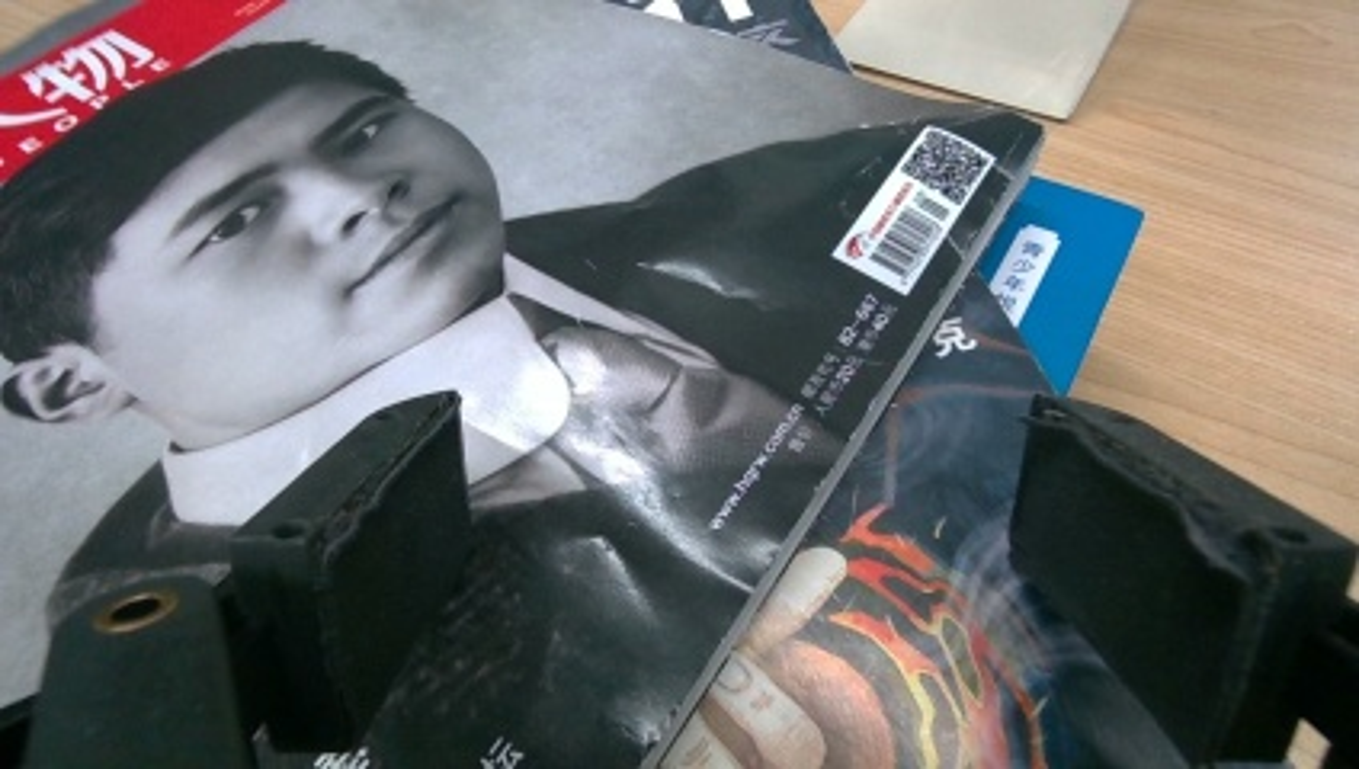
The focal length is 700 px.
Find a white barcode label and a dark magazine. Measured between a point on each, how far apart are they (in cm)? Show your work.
White barcode label: pixel (899, 232), depth ≈ 11.9 cm
Dark magazine: pixel (418, 203), depth ≈ 13.9 cm
Difference in the image plane ≈ 9.1 cm
Depth difference = 13.9 − 11.9 = 2.0 cm
Total distance = √(difference in the image plane² + depth difference²) = √(9.1² + 2.0²) = 9.3 cm
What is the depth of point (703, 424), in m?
0.104
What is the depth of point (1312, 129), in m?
0.198
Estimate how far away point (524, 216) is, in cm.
13.3
